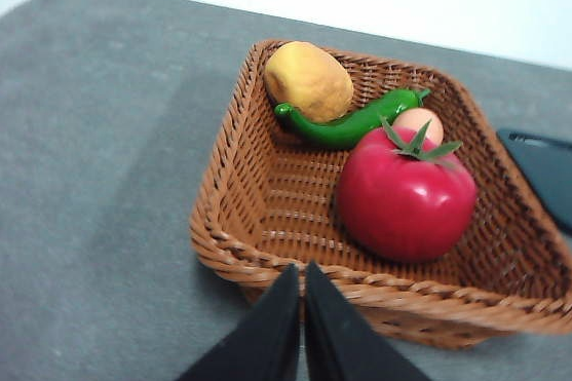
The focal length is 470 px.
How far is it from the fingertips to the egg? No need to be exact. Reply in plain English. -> I estimate 28 cm.
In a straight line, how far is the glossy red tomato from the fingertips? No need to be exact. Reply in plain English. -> My estimate: 14 cm.
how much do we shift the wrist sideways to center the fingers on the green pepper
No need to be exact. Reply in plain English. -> It's 3 cm right.
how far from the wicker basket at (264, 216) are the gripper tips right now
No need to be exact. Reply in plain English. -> 18 cm from the fingertips.
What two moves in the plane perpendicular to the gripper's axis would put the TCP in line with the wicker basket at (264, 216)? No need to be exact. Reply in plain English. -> Go 3 cm left and 7 cm down.
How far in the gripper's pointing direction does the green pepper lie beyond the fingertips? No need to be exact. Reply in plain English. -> Around 25 cm forward.
